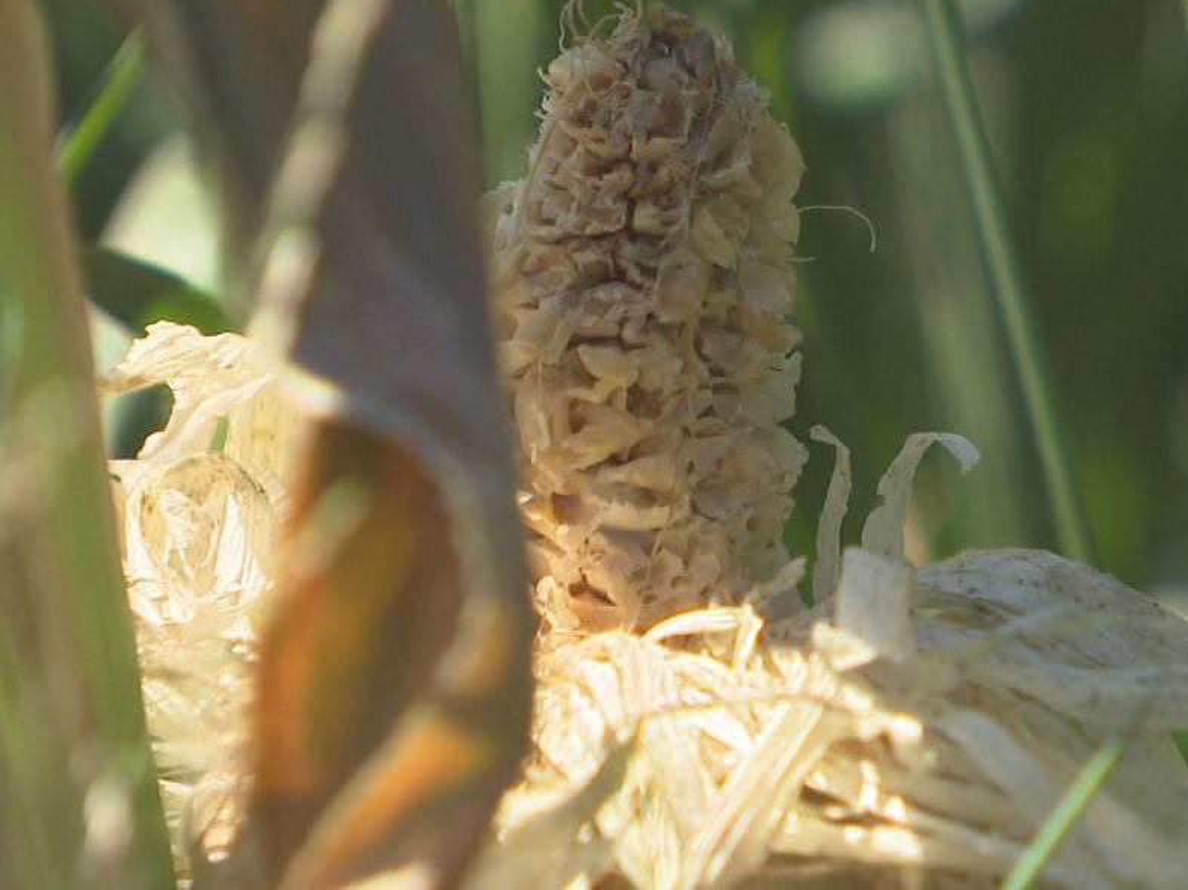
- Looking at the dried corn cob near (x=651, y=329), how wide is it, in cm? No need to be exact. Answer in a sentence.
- I'd estimate 5 cm.
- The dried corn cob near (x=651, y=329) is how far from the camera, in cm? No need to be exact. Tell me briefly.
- About 43 cm.
